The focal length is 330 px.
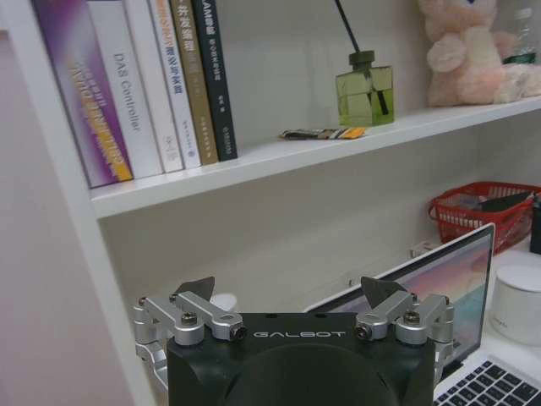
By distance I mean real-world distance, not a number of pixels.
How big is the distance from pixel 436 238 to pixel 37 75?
0.917 m

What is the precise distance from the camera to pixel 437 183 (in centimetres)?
87.9

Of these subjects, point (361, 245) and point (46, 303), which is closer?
point (46, 303)

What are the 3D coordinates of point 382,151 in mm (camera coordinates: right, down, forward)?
(250, -128, 759)

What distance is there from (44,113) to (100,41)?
4.01 inches

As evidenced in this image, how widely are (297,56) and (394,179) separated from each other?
374 mm

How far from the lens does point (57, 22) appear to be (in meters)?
0.294

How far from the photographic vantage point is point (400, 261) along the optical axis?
79.9 centimetres

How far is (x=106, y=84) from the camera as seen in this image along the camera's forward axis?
32.0cm

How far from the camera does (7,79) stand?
16.80 inches

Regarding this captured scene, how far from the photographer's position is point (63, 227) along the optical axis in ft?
1.598

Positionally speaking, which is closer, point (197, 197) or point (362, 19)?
point (197, 197)

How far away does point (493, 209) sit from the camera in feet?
2.755

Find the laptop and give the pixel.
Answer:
(439, 288)

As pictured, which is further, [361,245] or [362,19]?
[361,245]

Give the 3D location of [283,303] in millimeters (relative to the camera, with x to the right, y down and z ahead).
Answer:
(23, 200, 700)

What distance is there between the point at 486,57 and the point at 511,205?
0.368m

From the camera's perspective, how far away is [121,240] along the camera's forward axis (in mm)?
523
